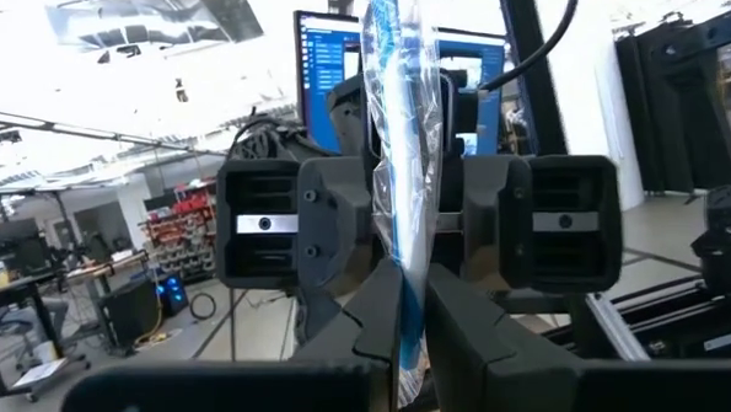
nearer the camera? the spot at pixel (16, 304) or the spot at pixel (130, 166) The spot at pixel (16, 304).
How much extra distance from the camera does the spot at pixel (144, 219) have compared with the spot at pixel (601, 58) in meters? 1.04 metres.
Compare the spot at pixel (630, 170) with the spot at pixel (406, 274): which one is closer to the camera? The spot at pixel (406, 274).
Estimate the camera's range to the spot at pixel (145, 297). Use meters. 4.14 metres.
So how far is the spot at pixel (145, 297) from the spot at pixel (630, 170) in meters? 5.05 metres.
Give an estimate of the distance between the spot at pixel (130, 166) and the spot at pixel (406, 274). Use meters. 5.29 metres.
